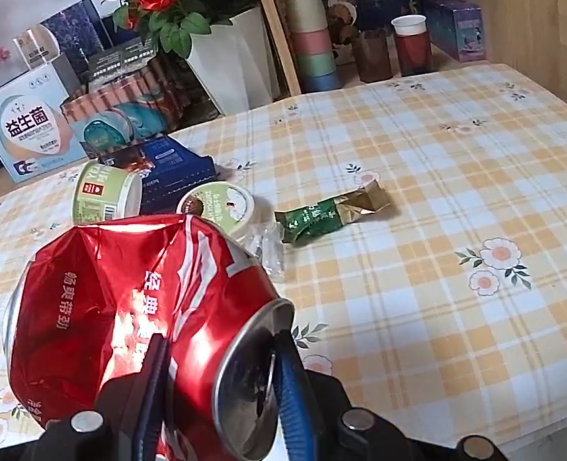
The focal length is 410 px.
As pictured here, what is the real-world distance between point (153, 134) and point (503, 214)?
1.987 ft

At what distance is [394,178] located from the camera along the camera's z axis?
0.441 m

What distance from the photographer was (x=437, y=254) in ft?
1.119

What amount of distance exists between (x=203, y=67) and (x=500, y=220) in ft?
1.772

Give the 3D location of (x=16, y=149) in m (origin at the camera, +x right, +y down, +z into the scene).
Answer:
(-0.621, -0.200, 0.797)

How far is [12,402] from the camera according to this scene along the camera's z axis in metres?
0.305

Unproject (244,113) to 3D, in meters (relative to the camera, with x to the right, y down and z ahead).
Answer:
(-0.064, -0.203, 0.683)

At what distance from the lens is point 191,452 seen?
99mm

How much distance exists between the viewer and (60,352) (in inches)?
4.86

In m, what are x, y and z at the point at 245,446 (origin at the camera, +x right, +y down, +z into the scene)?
(-0.009, 0.062, 0.105)

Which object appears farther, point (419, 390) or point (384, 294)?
point (384, 294)

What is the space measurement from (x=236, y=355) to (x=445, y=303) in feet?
0.815

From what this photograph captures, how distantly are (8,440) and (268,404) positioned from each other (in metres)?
0.319

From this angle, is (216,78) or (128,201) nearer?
(128,201)

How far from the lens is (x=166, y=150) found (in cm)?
57.3

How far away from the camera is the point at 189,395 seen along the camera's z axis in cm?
9.7

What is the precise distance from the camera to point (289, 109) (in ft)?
2.118

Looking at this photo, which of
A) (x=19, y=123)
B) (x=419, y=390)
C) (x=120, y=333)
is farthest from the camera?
(x=19, y=123)

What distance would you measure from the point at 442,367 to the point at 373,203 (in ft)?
0.573

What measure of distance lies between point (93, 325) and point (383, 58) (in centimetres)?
72.1

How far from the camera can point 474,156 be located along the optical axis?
438mm

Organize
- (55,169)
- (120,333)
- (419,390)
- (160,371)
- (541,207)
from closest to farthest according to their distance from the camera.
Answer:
1. (160,371)
2. (120,333)
3. (419,390)
4. (541,207)
5. (55,169)

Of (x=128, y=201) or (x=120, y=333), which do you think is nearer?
(x=120, y=333)
